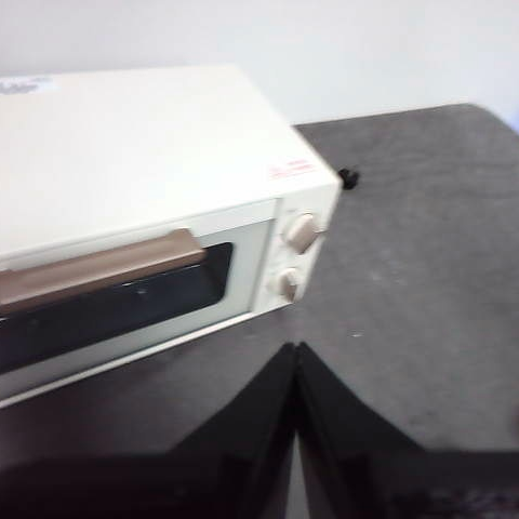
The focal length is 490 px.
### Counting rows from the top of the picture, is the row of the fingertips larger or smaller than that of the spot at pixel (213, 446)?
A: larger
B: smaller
B

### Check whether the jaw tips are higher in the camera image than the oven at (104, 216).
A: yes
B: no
B

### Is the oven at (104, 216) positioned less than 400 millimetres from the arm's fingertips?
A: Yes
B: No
A

